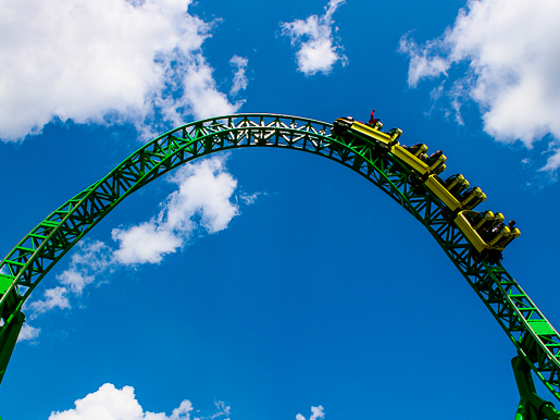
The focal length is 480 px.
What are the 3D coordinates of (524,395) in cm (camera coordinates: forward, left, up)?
(1260, -651, -492)

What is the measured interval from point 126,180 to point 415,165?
9.00m

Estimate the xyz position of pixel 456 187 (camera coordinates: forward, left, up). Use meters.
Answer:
(14.73, -5.40, 0.69)

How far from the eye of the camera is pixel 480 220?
14.3 m

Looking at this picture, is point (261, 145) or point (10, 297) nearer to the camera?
point (10, 297)

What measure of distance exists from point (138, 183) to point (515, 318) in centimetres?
1164

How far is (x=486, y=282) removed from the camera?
14216mm

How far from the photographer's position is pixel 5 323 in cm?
1227

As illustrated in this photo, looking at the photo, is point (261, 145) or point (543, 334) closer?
point (543, 334)

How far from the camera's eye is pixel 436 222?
15.2 metres

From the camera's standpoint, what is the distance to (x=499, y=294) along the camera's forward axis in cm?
1393

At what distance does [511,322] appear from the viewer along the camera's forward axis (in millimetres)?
13438

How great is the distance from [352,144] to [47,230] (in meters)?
9.85

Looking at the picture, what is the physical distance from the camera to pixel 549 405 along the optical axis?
39.2ft

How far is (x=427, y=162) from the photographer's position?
1541 centimetres

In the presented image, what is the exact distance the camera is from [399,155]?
15.5 metres

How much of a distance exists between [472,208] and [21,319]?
519 inches

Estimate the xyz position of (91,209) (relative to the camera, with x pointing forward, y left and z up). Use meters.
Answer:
(14.18, 5.53, 0.02)

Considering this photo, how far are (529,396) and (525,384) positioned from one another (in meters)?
0.37

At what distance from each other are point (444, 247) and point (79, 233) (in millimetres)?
11032

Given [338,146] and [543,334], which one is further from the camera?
[338,146]
